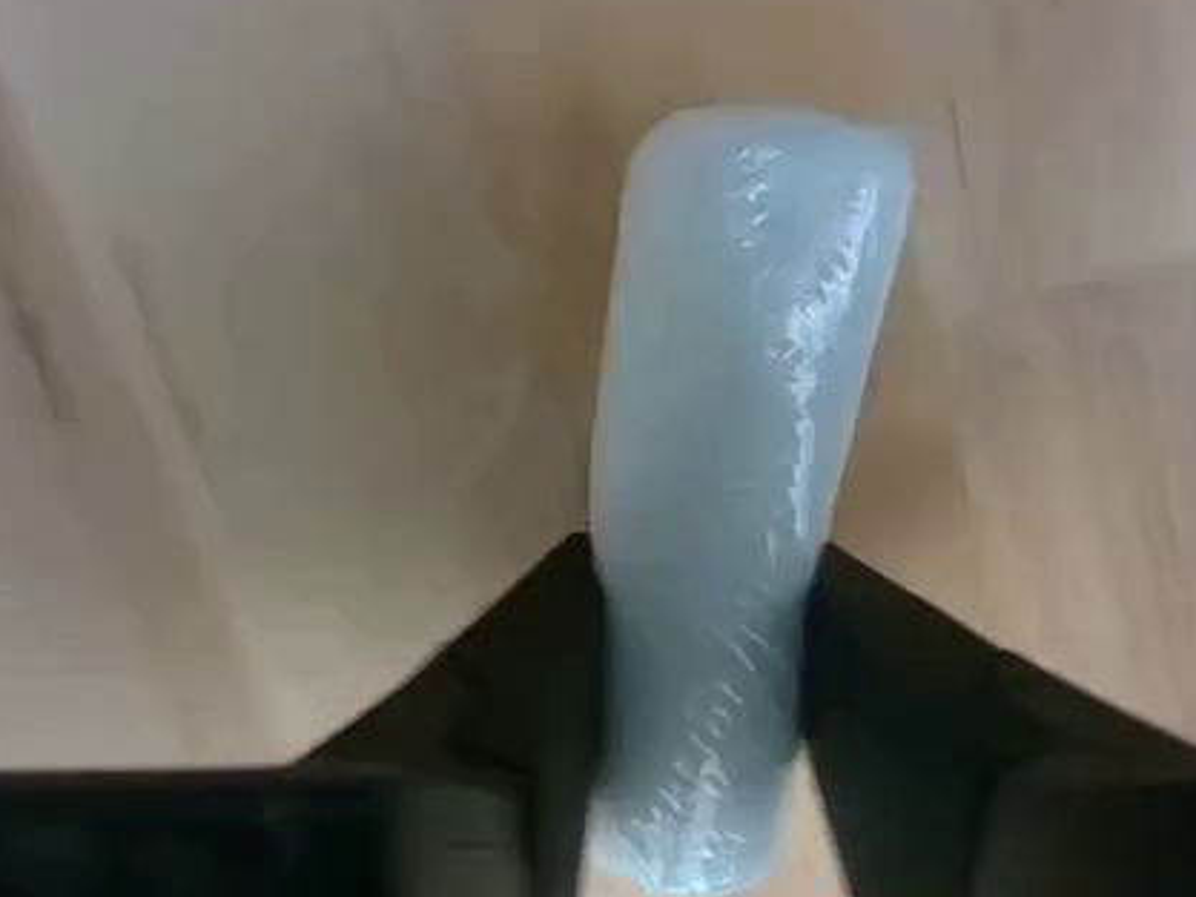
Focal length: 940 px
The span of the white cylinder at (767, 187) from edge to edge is 2.4 cm.
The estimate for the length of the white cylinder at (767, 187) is 7.9 cm.
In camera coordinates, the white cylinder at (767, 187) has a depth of 8.6 cm.
